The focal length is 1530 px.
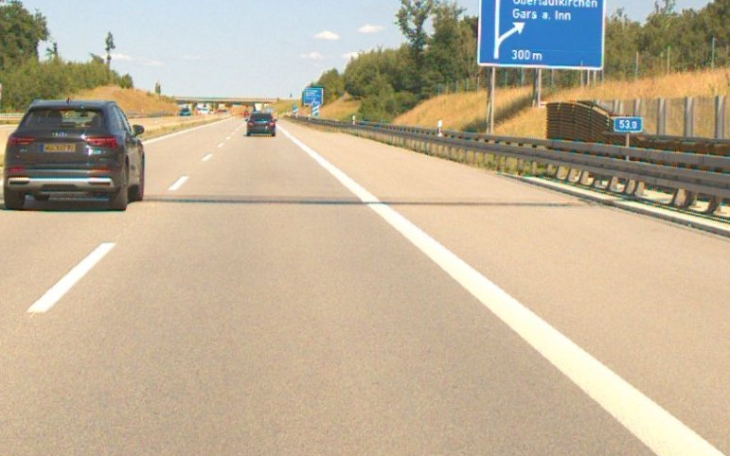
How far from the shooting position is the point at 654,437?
744cm

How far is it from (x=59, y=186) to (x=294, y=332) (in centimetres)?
976

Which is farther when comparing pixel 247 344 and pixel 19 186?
pixel 19 186

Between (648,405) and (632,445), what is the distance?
1.00m

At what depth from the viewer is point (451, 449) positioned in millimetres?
7083

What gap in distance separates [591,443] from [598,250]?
10093 millimetres

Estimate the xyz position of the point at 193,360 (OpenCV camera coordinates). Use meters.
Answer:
(-1.04, 0.77, 9.35)

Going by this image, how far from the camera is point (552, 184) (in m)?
31.8

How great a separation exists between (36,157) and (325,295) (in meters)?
8.30

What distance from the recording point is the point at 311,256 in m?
16.2

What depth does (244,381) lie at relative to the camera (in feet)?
28.7

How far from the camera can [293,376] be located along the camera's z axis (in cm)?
891

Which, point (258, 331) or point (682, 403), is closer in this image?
point (682, 403)

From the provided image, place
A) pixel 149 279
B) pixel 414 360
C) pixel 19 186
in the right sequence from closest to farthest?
pixel 414 360, pixel 149 279, pixel 19 186

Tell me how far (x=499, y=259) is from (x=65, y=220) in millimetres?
6954

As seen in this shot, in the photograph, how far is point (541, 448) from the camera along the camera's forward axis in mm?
7197

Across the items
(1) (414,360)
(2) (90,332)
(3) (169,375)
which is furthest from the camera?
(2) (90,332)

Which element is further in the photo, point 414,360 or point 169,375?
point 414,360

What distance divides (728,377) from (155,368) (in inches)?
133

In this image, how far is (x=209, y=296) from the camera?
41.1 ft

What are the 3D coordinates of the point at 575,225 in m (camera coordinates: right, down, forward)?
(2.82, -0.05, 20.77)

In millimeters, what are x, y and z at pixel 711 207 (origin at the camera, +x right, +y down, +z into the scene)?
(5186, -306, 23256)

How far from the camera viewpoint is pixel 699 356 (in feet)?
32.3
